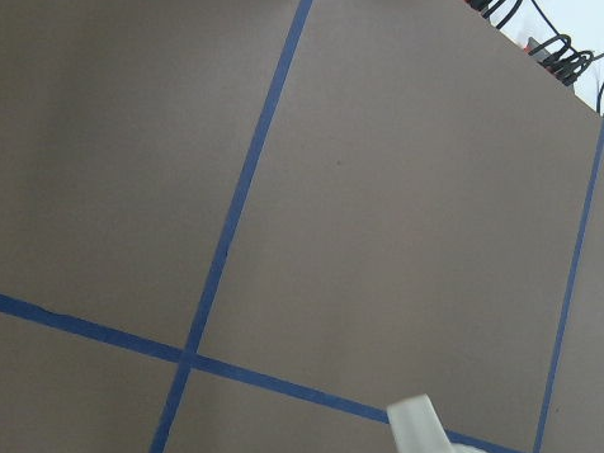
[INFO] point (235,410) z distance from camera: 43.6 centimetres
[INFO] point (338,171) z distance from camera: 49.7 centimetres
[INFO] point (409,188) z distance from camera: 53.6 centimetres
